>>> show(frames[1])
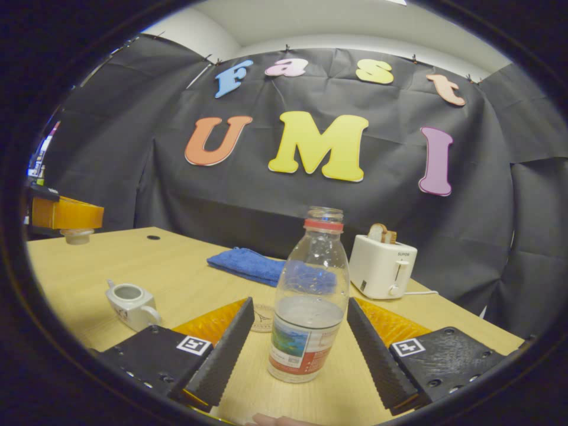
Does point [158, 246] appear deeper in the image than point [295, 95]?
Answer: no
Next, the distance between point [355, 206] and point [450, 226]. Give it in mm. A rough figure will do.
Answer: 395 mm
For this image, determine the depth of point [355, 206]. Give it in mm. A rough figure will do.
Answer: 636 mm
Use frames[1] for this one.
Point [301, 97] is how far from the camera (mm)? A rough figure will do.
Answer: 725 mm
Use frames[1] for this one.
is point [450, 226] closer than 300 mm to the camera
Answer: no
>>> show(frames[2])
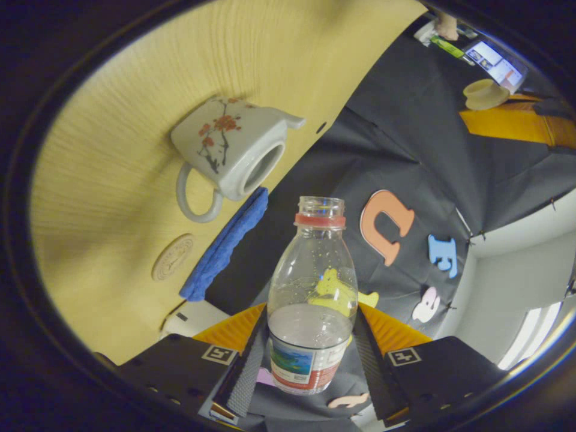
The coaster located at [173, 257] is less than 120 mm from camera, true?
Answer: no
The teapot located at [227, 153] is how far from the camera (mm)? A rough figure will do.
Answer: 110 mm
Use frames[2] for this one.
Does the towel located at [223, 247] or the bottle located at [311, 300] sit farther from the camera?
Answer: the towel
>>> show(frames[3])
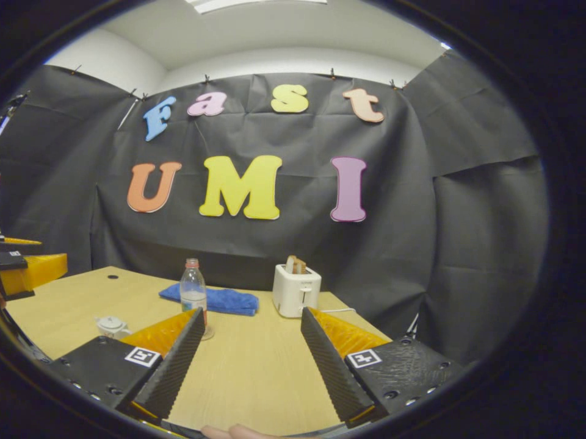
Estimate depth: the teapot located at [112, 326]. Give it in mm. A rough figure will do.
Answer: 201 mm
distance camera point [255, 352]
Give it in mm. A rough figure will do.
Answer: 354 mm
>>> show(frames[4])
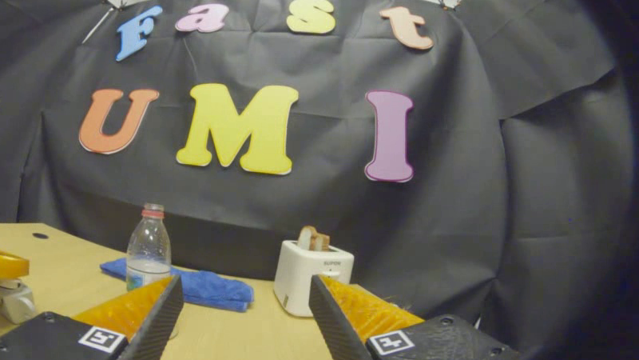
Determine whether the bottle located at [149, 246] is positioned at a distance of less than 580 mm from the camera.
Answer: yes
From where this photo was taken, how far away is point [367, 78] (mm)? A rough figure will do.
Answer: 793 mm
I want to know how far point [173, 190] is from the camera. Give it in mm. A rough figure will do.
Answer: 695 mm
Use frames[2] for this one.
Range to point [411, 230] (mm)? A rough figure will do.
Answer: 872 mm
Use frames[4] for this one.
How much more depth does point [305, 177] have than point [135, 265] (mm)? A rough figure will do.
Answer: 473 mm
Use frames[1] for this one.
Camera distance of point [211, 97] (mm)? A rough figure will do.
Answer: 904 mm
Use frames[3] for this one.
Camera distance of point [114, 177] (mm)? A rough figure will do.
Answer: 838 mm
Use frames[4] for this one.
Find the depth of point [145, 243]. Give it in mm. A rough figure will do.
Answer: 273 mm
